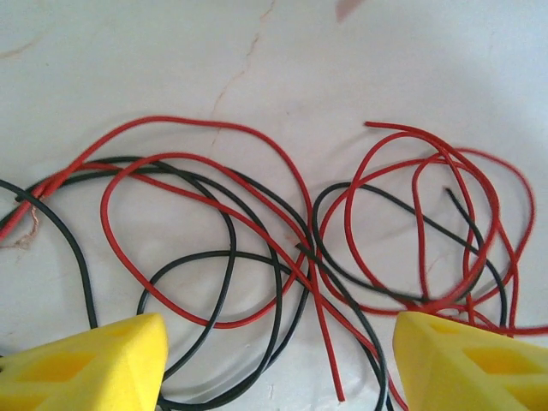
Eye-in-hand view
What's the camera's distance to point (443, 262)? Roughly 21.2cm.
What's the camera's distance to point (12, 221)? Roughly 15.8cm.
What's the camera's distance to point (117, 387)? Roughly 6.8cm.
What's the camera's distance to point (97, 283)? Roughly 16.7cm.
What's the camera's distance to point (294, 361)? Roughly 18.2cm.
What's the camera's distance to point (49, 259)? Roughly 16.4cm.
